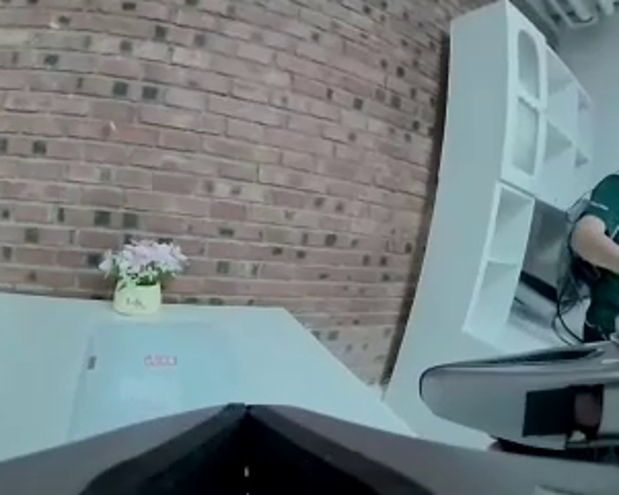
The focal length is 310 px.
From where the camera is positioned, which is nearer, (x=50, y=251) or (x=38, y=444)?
(x=38, y=444)

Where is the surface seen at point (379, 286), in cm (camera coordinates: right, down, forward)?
(26.8, 14.7, 119.8)

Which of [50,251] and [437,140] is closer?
[50,251]

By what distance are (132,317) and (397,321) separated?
1027mm

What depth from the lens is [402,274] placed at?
4.087 feet

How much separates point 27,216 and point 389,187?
1144 millimetres

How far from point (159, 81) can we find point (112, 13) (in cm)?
23.4

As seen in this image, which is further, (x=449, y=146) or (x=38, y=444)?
(x=449, y=146)

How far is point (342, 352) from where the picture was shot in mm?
1177

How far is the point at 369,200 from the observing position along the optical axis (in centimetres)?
109.3

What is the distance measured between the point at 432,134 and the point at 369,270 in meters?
0.592

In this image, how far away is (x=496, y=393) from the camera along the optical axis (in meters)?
0.107

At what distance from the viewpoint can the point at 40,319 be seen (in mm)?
519

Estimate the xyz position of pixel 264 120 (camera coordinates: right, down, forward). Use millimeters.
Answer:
(-121, -370, 857)

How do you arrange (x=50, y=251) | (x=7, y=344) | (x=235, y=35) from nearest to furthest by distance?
(x=7, y=344), (x=50, y=251), (x=235, y=35)

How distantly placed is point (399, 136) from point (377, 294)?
1.935ft

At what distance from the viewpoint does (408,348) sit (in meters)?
1.197

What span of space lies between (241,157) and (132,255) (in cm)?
41.0

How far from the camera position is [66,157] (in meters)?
0.612

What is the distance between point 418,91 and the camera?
1128 mm

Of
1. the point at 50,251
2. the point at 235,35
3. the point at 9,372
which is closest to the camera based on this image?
the point at 9,372

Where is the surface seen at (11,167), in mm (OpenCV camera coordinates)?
(-729, -214, 540)

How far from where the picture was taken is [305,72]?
0.892 metres
